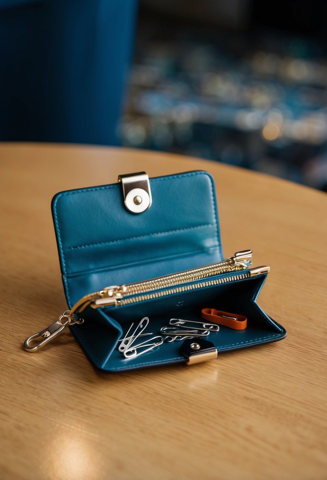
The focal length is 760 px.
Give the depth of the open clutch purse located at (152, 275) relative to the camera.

0.603m

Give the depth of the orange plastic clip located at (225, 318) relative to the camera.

0.557m

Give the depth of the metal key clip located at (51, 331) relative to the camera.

0.551m

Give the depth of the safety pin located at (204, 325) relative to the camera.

0.557m

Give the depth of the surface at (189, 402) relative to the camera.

0.501m

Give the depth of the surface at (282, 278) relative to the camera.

0.645m

